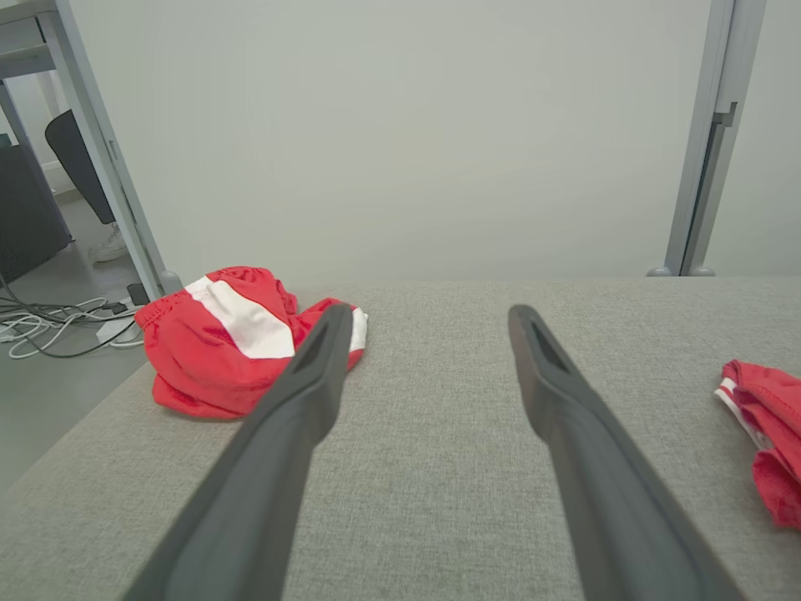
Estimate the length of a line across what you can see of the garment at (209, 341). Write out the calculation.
Physical size: about 13.7 cm
Edge pixels: (159, 403), (268, 270)
Apparent size = sqrt((268 - 159)^2 + (403 - 270)^2) = 172 px
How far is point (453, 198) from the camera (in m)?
0.69
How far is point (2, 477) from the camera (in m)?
0.73
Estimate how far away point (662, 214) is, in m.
0.66
